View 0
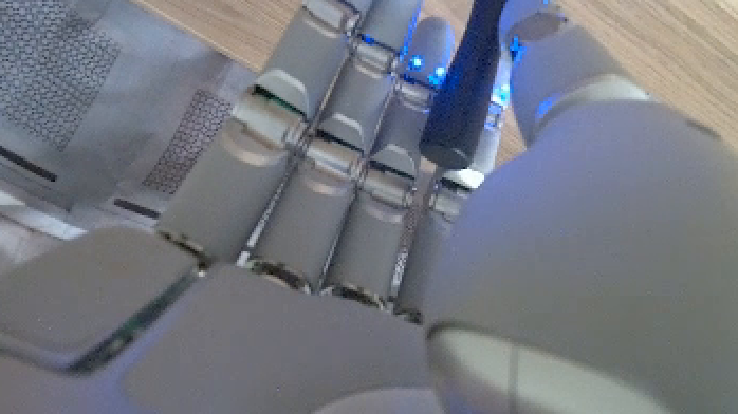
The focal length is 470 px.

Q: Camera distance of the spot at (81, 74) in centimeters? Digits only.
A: 41.9
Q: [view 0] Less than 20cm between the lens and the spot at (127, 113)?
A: Nope
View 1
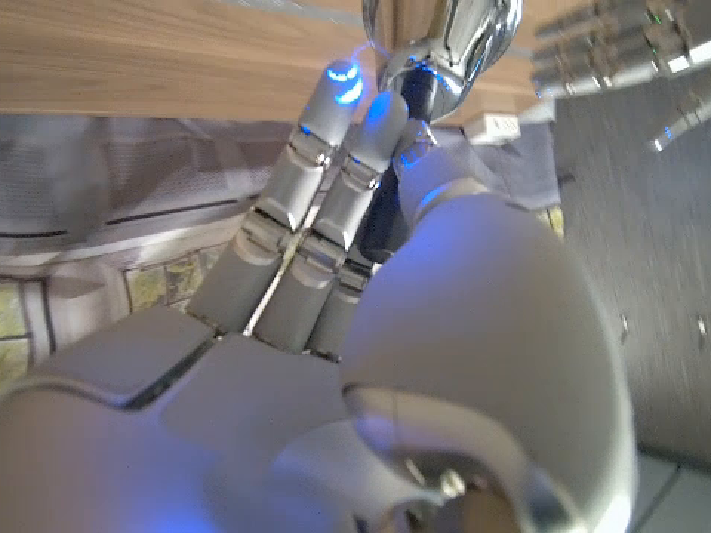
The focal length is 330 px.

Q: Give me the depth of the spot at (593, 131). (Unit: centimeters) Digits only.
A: 176.3
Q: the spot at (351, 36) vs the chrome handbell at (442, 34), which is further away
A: spot at (351, 36)
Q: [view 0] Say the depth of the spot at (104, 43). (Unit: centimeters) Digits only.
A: 42.5
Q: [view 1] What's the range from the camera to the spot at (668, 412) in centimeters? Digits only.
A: 154.4
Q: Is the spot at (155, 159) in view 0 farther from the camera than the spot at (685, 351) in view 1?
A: Nope
